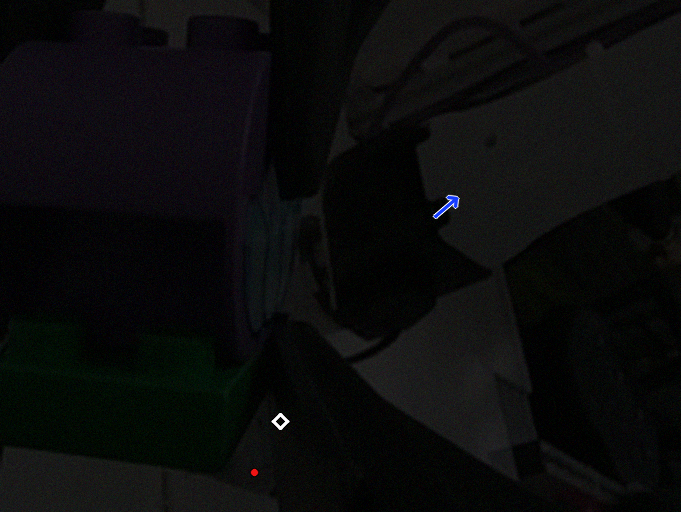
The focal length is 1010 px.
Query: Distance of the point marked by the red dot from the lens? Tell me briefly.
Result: 22.1 inches, roughly.
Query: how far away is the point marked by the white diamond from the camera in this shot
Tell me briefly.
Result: The point marked by the white diamond sits about 5.1 inches away.
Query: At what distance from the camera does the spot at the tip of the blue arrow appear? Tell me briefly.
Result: 18.9 inches.
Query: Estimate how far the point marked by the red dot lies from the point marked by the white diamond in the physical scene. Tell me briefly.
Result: About 17.4 inches apart.
